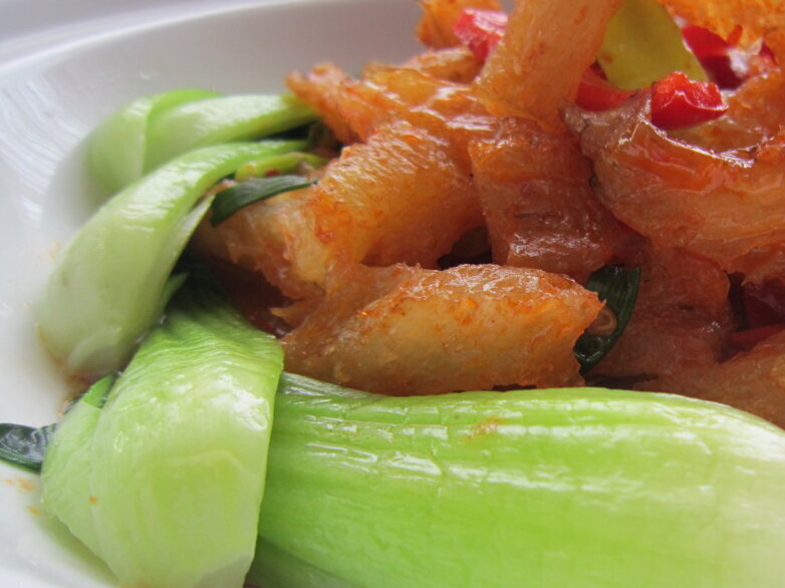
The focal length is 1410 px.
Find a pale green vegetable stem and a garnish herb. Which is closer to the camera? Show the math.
Pale green vegetable stem: pixel (173, 455), depth ≈ 16.8 cm
Garnish herb: pixel (615, 305), depth ≈ 20.0 cm
Compare the depths: 16.8 < 20.0
Closer: pale green vegetable stem
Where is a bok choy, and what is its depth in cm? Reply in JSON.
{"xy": [471, 514], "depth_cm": 16.2}
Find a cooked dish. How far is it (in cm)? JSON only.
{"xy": [701, 238], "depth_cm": 19.3}
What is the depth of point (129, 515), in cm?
16.6
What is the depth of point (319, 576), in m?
0.171
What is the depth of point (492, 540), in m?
0.161
